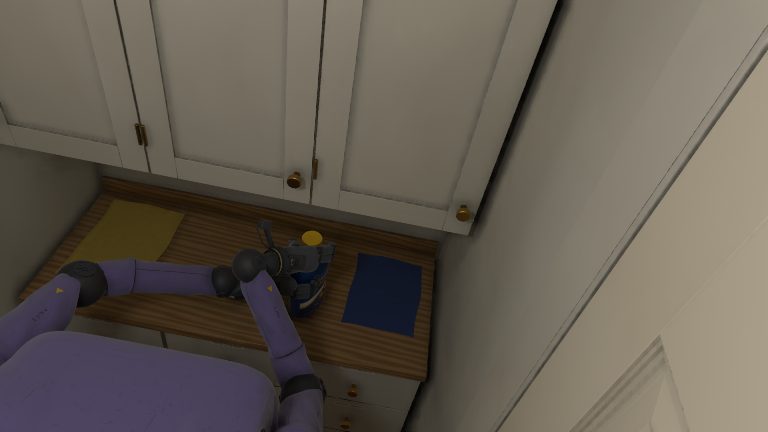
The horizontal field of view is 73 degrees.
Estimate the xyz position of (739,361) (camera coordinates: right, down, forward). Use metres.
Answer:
(0.204, 0.084, 0.298)

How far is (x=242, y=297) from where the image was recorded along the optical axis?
4.189 feet

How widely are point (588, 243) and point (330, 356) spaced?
917 millimetres

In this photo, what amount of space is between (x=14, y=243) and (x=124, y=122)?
520 mm

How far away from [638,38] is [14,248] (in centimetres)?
140.6

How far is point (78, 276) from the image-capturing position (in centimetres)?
97.7

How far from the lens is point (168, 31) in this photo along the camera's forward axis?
0.891 m

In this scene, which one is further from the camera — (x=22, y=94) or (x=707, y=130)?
(x=22, y=94)

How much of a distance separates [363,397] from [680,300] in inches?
48.17

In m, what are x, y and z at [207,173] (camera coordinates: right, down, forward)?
(-0.373, -0.090, 1.093)

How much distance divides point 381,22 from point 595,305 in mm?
563

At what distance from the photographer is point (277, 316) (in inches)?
41.24

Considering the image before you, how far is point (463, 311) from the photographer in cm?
109.8

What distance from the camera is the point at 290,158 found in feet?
3.408

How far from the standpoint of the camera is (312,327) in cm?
136.8

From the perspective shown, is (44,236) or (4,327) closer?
(4,327)

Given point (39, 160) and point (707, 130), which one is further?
point (39, 160)

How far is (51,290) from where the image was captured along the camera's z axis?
929 millimetres

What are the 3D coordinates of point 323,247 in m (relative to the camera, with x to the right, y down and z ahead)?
(-0.136, 0.071, 1.165)

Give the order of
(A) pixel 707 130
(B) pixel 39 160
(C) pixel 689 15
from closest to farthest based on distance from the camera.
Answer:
(A) pixel 707 130 < (C) pixel 689 15 < (B) pixel 39 160

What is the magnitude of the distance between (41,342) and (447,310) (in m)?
0.850

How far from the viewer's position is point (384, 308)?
1.447m

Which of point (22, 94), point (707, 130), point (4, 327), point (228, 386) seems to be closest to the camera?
point (707, 130)
